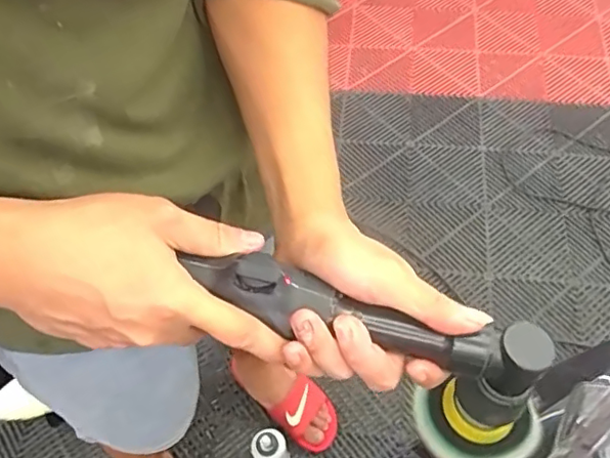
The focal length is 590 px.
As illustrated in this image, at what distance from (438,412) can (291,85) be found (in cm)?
24.4

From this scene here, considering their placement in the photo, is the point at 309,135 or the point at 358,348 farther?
the point at 309,135

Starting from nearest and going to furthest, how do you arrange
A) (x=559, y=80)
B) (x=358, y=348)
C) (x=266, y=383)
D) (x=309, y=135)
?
(x=358, y=348), (x=309, y=135), (x=266, y=383), (x=559, y=80)

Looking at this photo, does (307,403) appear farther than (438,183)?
No

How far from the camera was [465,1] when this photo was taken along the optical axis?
2.13 meters

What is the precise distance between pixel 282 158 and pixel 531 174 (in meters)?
1.44

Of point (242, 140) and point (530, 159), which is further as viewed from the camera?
point (530, 159)

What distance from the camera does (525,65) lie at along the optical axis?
195.9 cm

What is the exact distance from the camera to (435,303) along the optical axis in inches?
13.32

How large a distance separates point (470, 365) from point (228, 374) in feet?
3.55

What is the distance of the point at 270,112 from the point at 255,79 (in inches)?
0.99

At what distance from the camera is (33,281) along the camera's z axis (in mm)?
300

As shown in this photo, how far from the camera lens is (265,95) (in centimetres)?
38.8

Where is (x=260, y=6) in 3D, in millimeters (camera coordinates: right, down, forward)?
(-29, -143, 379)

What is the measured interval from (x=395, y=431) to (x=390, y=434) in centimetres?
1.3

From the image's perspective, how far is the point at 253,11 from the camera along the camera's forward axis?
0.38 m

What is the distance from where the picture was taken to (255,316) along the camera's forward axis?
34.0cm

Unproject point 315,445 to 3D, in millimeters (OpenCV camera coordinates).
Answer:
(23, 451, 1240)

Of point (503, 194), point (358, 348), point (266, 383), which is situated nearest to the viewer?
point (358, 348)

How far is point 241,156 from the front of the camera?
46.3 cm

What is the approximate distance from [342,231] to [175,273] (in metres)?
0.10

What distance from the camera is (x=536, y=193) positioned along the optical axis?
162.6cm

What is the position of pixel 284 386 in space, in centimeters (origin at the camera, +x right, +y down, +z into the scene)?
(-4.3, 32.7, 123.1)
